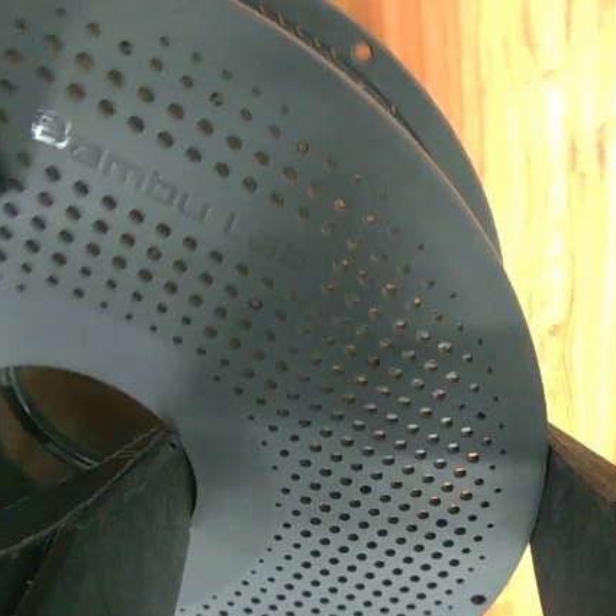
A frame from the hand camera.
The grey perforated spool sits 6.2cm from the gripper's fingertips.
